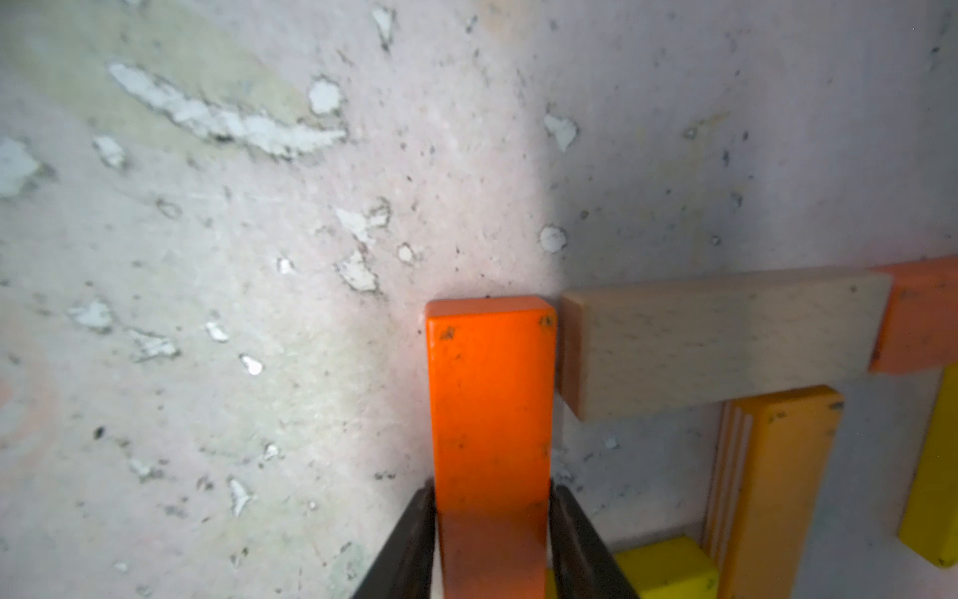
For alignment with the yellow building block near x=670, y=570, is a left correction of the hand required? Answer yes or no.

no

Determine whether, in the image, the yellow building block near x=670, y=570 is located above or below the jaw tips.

below

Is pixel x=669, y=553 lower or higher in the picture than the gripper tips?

lower

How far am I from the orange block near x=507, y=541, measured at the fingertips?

1.1 cm

